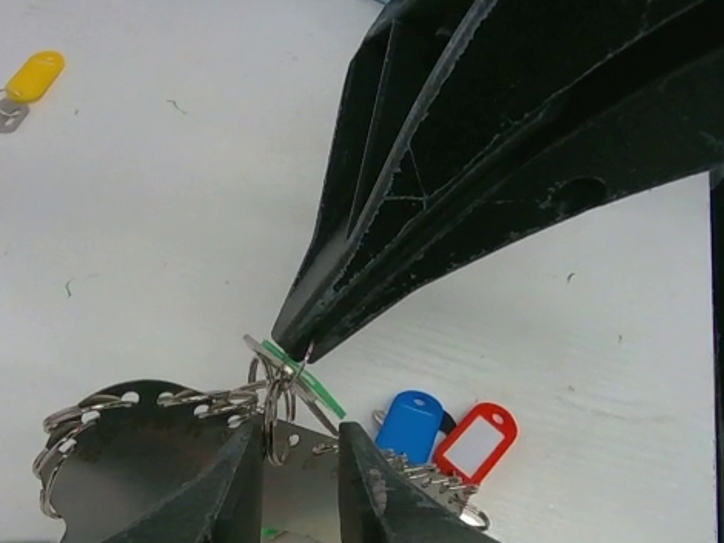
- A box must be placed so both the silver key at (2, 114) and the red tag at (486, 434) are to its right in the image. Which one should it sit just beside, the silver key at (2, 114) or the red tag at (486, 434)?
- The silver key.
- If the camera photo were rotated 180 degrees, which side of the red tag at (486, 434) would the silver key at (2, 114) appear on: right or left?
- Right.
